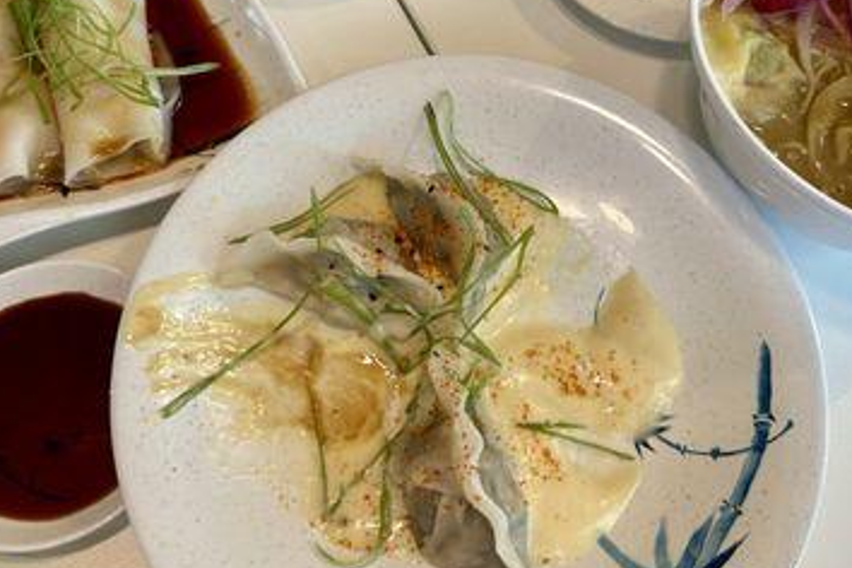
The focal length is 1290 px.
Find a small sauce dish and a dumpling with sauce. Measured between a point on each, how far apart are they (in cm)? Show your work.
Small sauce dish: pixel (15, 410), depth ≈ 40.9 cm
Dumpling with sauce: pixel (581, 398), depth ≈ 41.6 cm
Offset across the image ≈ 18.0 cm
Depth offset = 41.6 − 40.9 = 0.7 cm
Straight-line distance = √(offset across the image² + depth offset²) = √(18.0² + 0.7²) = 18.0 cm
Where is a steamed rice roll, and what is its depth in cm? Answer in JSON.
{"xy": [102, 1], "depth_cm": 48.7}
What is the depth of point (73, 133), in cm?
45.8
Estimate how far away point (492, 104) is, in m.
0.451
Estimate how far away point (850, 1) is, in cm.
44.3
